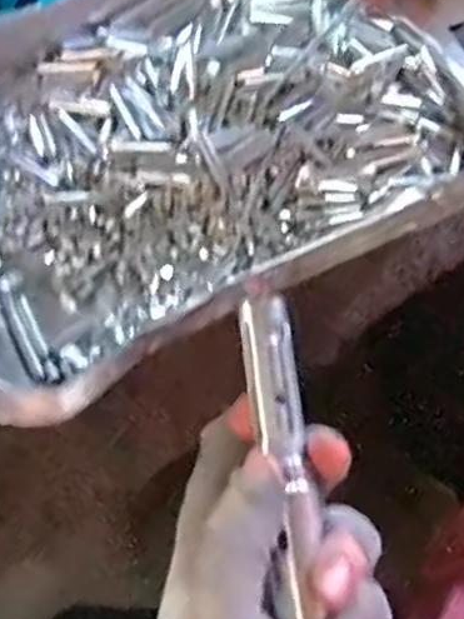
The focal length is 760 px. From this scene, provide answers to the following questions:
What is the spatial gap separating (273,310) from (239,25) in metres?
0.155

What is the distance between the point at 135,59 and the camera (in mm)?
348

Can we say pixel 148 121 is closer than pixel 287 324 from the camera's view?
No

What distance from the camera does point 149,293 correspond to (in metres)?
0.320

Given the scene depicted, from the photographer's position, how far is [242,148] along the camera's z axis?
13.28 inches

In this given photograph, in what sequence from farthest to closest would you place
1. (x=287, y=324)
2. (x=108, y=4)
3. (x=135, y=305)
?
(x=108, y=4)
(x=135, y=305)
(x=287, y=324)

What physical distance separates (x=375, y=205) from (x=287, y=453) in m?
0.122

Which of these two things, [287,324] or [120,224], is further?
[120,224]

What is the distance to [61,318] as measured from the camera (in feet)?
1.032

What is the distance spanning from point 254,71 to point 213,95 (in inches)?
0.88

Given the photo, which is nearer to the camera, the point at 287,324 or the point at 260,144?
the point at 287,324

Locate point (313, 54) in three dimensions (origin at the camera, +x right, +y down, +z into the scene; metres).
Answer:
(0.038, -0.119, 0.344)

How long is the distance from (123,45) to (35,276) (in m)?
0.117

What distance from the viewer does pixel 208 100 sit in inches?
13.43

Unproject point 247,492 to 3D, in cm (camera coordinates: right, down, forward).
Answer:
(0.5, 5.8, 24.9)

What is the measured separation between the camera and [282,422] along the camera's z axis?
26.7cm

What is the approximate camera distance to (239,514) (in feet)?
0.808

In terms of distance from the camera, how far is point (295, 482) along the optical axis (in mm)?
261

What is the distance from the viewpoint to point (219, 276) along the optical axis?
0.320m

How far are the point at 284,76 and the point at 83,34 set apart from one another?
0.096 metres

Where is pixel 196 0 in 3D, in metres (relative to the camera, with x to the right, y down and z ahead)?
(-0.017, -0.149, 0.358)

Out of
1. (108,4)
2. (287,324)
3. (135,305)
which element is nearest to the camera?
(287,324)
